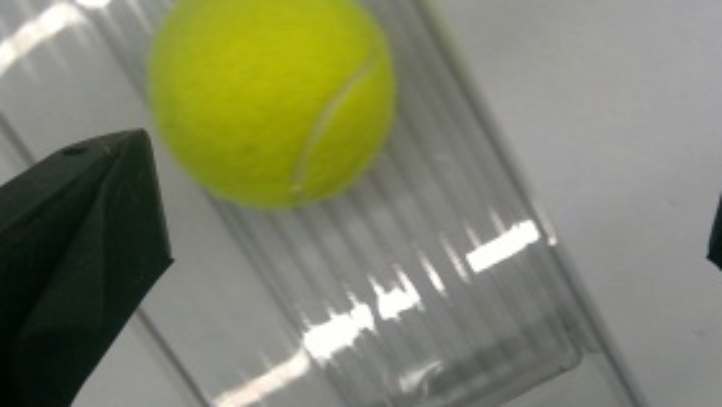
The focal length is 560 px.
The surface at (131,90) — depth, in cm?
20 cm

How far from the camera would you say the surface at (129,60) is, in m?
0.20 m

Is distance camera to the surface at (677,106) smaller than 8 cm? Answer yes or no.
no

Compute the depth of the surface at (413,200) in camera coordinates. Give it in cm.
20 cm

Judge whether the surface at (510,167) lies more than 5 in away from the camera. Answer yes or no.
yes

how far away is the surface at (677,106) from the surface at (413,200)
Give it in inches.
4 in

